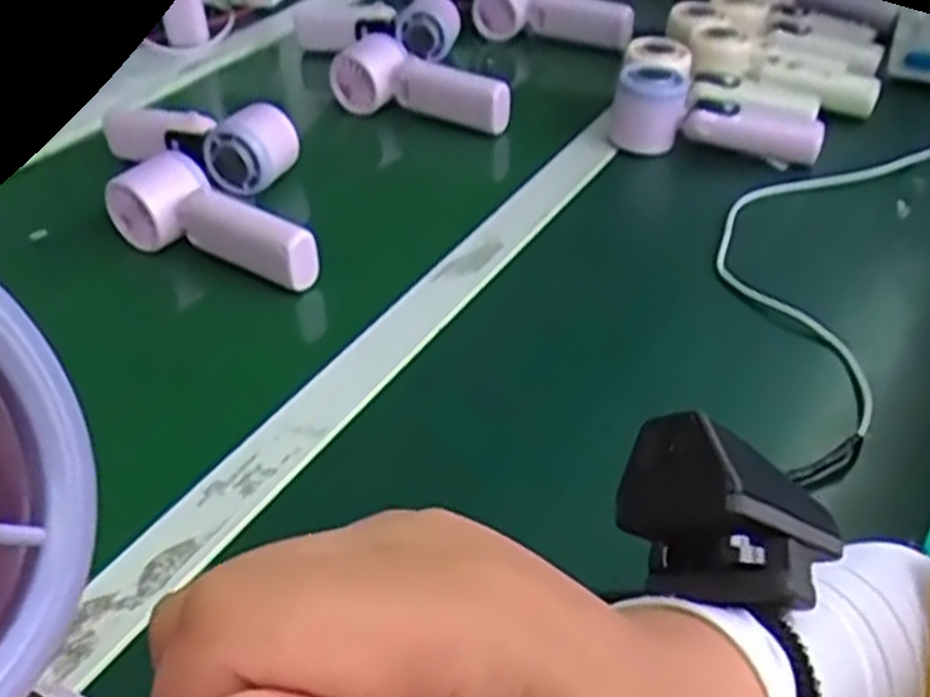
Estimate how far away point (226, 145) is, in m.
0.733
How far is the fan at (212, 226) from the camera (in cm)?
64.3
